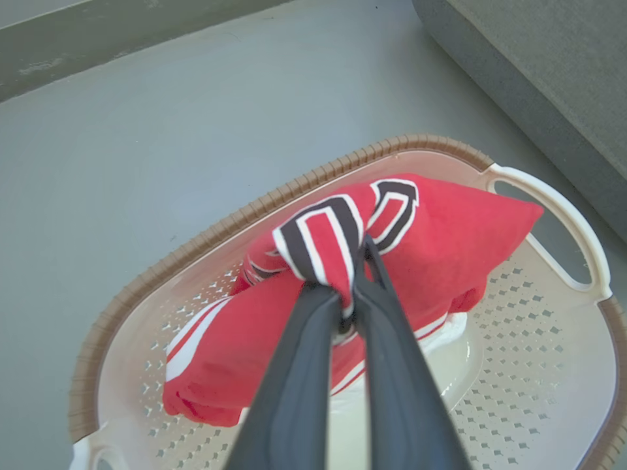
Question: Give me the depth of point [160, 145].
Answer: approximately 34.9 centimeters

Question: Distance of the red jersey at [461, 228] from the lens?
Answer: approximately 10.1 centimeters

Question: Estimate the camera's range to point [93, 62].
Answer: approximately 37.5 centimeters

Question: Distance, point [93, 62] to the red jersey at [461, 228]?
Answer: approximately 45.8 centimeters

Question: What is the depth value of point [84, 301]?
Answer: approximately 28.9 centimeters

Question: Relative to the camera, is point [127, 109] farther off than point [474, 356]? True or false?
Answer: true

